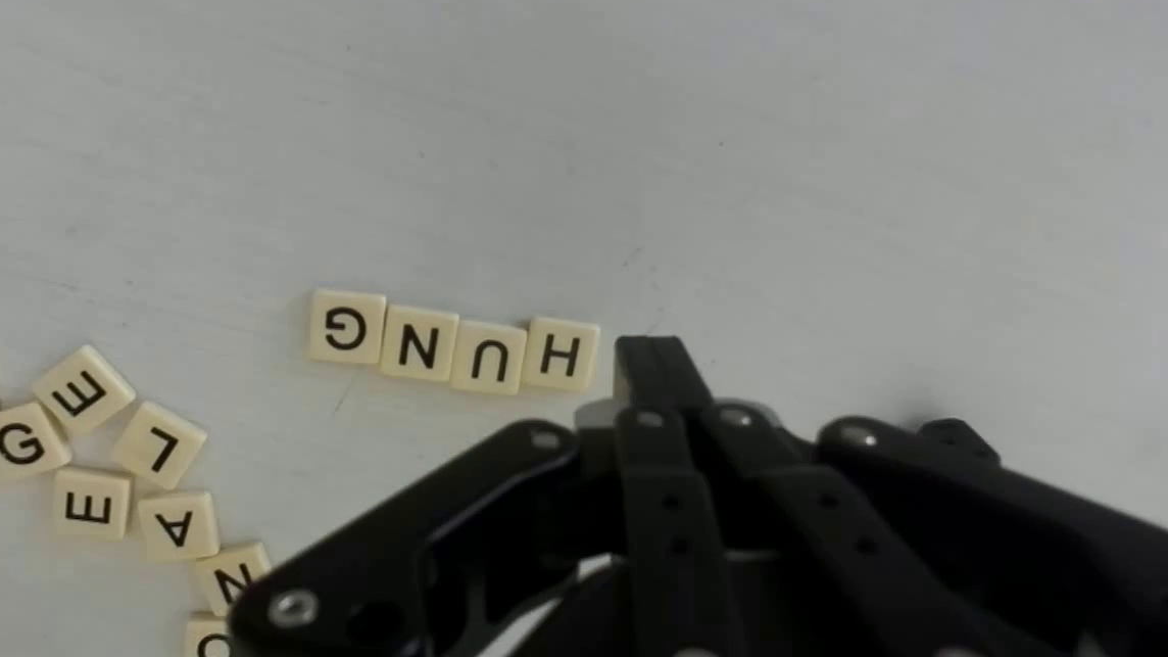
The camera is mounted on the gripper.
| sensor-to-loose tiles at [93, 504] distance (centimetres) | 20.2 |
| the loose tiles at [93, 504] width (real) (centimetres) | 2.0 |
